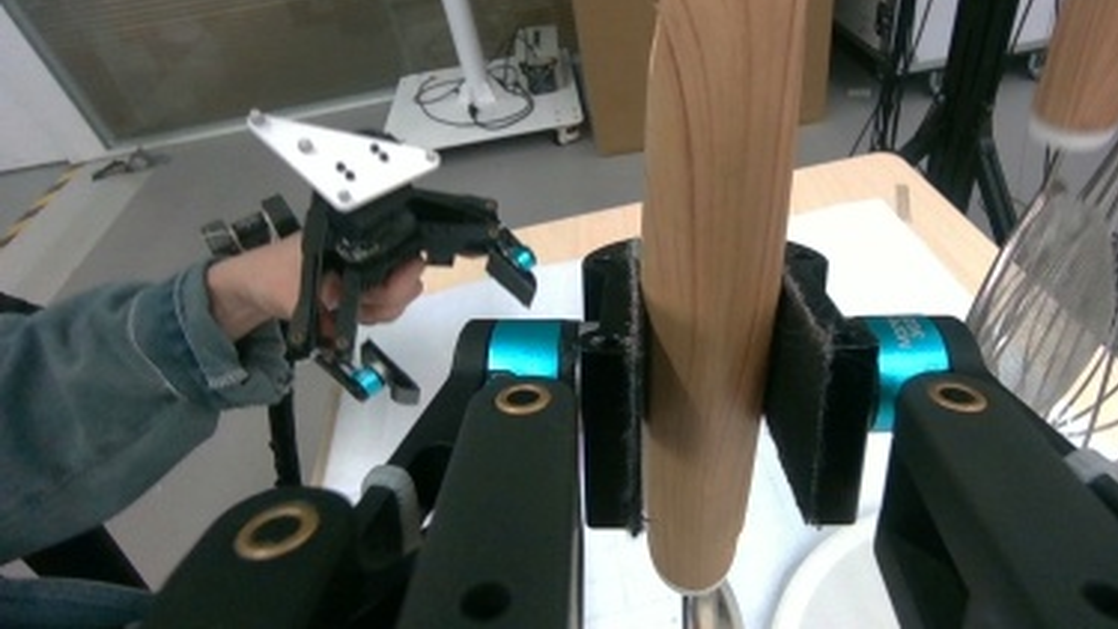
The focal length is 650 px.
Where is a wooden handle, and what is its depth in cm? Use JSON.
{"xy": [725, 58], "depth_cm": 7.2}
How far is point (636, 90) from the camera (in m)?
1.935
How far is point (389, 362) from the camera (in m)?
0.347
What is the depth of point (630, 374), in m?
0.077
